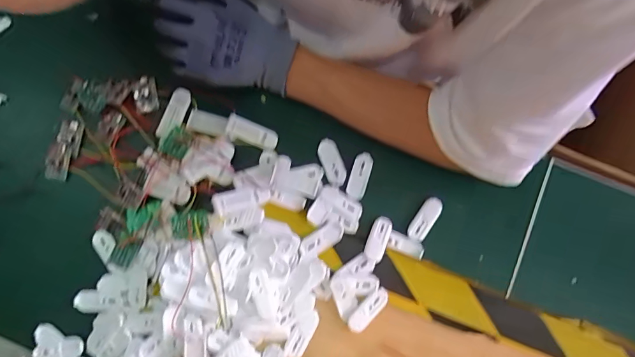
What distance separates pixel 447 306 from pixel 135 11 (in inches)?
23.81

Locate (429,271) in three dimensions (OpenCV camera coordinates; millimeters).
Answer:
(117, 97, 425)

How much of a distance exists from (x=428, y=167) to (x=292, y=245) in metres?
0.17

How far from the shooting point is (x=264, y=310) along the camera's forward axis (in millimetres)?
395

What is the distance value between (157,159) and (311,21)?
0.24 m

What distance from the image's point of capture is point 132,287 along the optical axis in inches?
16.69

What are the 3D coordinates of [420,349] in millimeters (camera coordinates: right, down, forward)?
(105, 174, 416)

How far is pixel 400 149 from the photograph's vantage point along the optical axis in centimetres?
45.0

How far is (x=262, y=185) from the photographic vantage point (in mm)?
426

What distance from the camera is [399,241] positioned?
43.4 centimetres

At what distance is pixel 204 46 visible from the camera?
38.6 cm

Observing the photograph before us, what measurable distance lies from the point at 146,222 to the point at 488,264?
0.36m

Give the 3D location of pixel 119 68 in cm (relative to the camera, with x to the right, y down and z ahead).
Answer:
(-30.6, -17.0, 63.1)

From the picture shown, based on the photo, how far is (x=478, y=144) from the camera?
35.6cm

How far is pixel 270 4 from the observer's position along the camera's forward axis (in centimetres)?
57.9

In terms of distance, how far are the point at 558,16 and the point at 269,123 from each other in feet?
0.95

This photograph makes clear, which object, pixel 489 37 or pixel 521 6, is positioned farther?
pixel 489 37

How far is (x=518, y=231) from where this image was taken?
0.44 m

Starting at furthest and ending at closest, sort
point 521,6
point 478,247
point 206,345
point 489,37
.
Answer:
point 478,247
point 206,345
point 489,37
point 521,6

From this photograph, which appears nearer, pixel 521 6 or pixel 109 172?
pixel 521 6

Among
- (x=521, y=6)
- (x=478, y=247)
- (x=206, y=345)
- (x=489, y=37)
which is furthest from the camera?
(x=478, y=247)

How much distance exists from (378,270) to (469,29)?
0.785 ft

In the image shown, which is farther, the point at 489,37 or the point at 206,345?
the point at 206,345
